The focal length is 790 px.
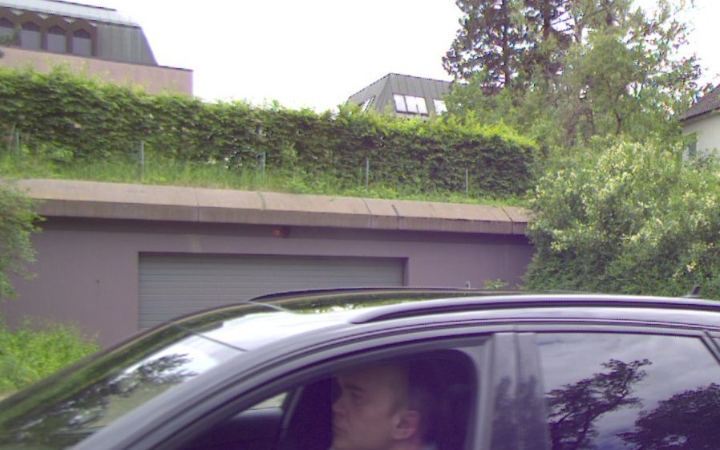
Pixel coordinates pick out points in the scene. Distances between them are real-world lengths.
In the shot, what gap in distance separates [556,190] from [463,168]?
3855 mm

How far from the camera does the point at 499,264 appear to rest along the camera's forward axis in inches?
746

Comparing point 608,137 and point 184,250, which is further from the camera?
point 608,137

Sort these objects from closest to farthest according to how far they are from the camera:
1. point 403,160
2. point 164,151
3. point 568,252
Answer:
point 568,252, point 164,151, point 403,160

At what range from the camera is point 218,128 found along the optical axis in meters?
18.3

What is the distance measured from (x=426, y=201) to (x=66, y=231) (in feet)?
23.9

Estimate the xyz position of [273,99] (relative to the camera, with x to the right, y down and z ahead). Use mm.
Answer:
(-1843, -2709, 18789)

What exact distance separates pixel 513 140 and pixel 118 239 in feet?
32.6

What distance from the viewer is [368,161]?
1955cm

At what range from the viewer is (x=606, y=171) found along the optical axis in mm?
16456

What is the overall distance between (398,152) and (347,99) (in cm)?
170

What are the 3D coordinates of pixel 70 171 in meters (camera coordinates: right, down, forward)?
(-5.50, -0.96, 16.94)

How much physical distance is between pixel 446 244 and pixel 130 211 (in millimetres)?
6735

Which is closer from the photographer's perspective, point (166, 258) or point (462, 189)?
point (166, 258)

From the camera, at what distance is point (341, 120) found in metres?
19.2

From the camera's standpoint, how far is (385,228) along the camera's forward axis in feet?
59.1

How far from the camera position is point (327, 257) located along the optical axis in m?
17.9

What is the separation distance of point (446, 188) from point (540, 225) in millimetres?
3155

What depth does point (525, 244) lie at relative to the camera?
19.2 metres

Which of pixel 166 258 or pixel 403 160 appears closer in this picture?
pixel 166 258

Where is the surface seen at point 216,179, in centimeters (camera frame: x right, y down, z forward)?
(-292, -89, 1754)

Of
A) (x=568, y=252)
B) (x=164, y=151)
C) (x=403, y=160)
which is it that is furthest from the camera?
(x=403, y=160)

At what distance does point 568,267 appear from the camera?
16325 millimetres
